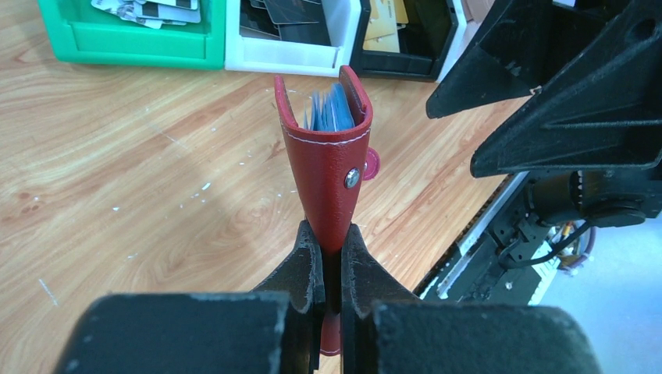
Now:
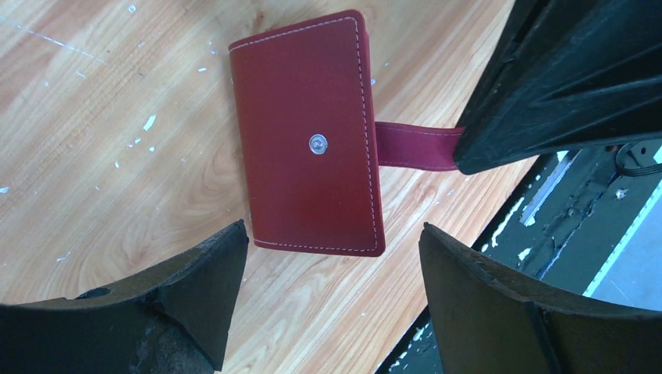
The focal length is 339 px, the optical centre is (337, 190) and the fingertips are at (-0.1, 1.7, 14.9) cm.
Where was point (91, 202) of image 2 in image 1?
[160, 225]
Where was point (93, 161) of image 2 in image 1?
[169, 202]
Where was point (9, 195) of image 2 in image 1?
[117, 212]
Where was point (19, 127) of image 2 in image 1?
[137, 177]
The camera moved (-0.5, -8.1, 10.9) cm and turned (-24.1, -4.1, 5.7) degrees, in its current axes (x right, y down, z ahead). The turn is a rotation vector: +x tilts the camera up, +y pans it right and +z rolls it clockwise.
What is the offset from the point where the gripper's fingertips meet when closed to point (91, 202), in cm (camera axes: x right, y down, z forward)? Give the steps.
Match in image 1: (160, 225)
Lens distortion: small
Without the rotation = (160, 225) rotated by (24.1, 4.1, -5.7) degrees = (182, 97)
Disparity in y = 97 - 202 = -105 px
Pixels from centre = 97 - 190 = -93 px
Depth = (focal length * move down - pixels from centre * move ahead) / disparity = (339 * (-8.1) - (-93) * 10.9) / (-105) = (-2745.9 - (-1013.7)) / (-105) = -1732.2 / (-105) = 16.5 cm
Right of the camera ~ -12.1 cm
Down from the camera ~ 0.6 cm
From the fingertips = (right, down, depth) - fingertips = (-12.1, 0.6, 16.5) - (-0.1, 1.7, 14.9) = (-12.0, -1.1, 1.6) cm
Would the fingertips close on that exact spot? no
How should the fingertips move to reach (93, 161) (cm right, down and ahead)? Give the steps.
Match in image 1: (169, 202)
Lens distortion: small
Without the rotation = (169, 202) rotated by (24.1, 4.1, -5.7) degrees = (183, 72)
Disparity in x = 183 - 93 = 90 px
Pixels from centre = 183 - 337 = -154 px
Depth = (focal length * move right - pixels from centre * move ahead) / disparity = (339 * (-0.5) - (-154) * 10.9) / 90 = (-169.5 - (-1678.6)) / 90 = 1509.1 / 90 = 16.8 cm
Right of the camera ~ -12.3 cm
Down from the camera ~ -1.4 cm
From the fingertips = (right, down, depth) - fingertips = (-12.3, -1.4, 16.8) - (-0.1, 1.7, 14.9) = (-12.2, -3.1, 1.9) cm
Would the fingertips close on that exact spot? no
